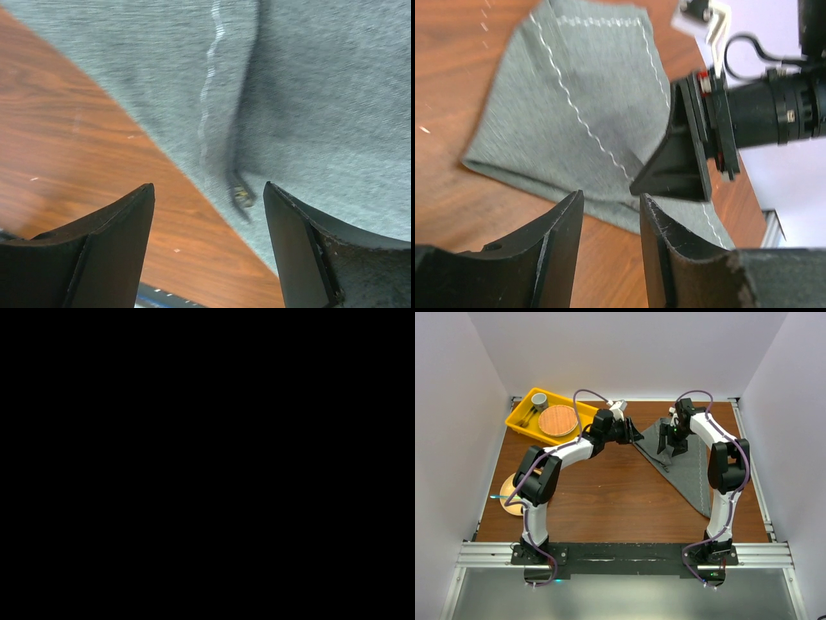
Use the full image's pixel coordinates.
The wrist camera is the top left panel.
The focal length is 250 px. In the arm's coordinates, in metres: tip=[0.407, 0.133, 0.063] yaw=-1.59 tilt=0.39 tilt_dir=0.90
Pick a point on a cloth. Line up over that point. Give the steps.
Cloth: pixel (321, 96)
Going straight down, the gripper lands at: (229, 146)
Offset right in the picture ≈ 0.053 m
Offset up in the picture ≈ 0.046 m
Picture right, in the arm's axes = (cos(yaw), sin(yaw)) = (cos(-1.59), sin(-1.59)) = (-0.019, -1.000)
Picture up, in the arm's axes = (-sin(yaw), cos(yaw)) = (1.000, -0.019)
Move = offset right × picture right + offset up × picture up = 0.053 × (-0.019, -1.000) + 0.046 × (1.000, -0.019) = (0.045, -0.054) m
Goal = tip + move = (0.407, 0.133) + (0.045, -0.054) = (0.452, 0.079) m
Length of the move = √(0.045² + (-0.054)²) = 0.070 m
Lined up before the move (within 0.02 m)? 0.070 ≥ 0.02, so no
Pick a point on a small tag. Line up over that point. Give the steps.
Small tag: pixel (243, 194)
Going straight down, the gripper lands at: (229, 146)
Offset right in the picture ≈ 0.014 m
Offset up in the picture ≈ -0.047 m
Picture right, in the arm's axes = (cos(yaw), sin(yaw)) = (cos(-1.59), sin(-1.59)) = (-0.019, -1.000)
Picture up, in the arm's axes = (-sin(yaw), cos(yaw)) = (1.000, -0.019)
Move = offset right × picture right + offset up × picture up = 0.014 × (-0.019, -1.000) + (-0.047) × (1.000, -0.019) = (-0.047, -0.013) m
Goal = tip + move = (0.407, 0.133) + (-0.047, -0.013) = (0.360, 0.120) m
Length of the move = √((-0.047)² + (-0.013)²) = 0.049 m
Lined up before the move (within 0.02 m)? 0.049 ≥ 0.02, so no
